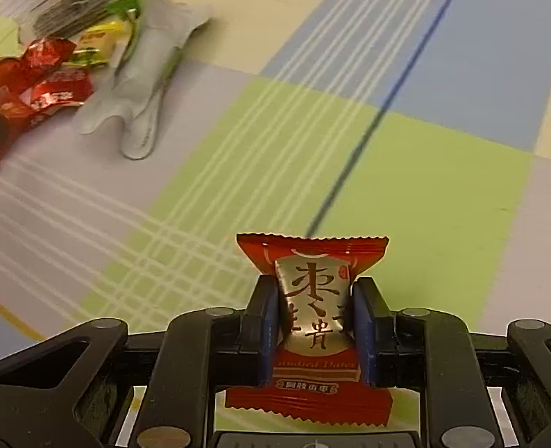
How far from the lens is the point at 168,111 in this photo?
0.27 m

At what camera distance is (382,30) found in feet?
0.91

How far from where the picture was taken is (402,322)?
10.0 centimetres

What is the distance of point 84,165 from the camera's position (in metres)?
0.26

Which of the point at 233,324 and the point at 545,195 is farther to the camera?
the point at 545,195

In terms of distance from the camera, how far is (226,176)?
0.790 ft

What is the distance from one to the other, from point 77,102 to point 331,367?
215 millimetres

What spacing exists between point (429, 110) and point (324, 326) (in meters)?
0.15

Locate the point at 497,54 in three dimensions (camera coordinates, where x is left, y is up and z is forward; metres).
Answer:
(-0.121, 0.091, 0.254)

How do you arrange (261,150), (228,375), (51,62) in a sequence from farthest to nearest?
(51,62) → (261,150) → (228,375)

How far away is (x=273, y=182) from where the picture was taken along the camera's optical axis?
0.23 metres

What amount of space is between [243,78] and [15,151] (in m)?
0.14

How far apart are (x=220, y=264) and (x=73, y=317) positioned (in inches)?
2.78

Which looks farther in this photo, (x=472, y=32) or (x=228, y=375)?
(x=472, y=32)

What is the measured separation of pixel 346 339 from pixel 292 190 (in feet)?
0.37

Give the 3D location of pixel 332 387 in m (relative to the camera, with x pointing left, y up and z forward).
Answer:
(-0.015, -0.044, 0.135)

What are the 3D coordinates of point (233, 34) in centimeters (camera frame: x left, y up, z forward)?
(2.6, 11.3, 29.6)

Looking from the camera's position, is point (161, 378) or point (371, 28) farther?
point (371, 28)

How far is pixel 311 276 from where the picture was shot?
0.451 feet

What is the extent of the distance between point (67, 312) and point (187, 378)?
0.529 feet

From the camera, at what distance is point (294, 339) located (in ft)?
0.42

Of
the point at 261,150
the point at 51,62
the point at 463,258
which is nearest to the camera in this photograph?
the point at 463,258

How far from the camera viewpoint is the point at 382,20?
0.925 ft
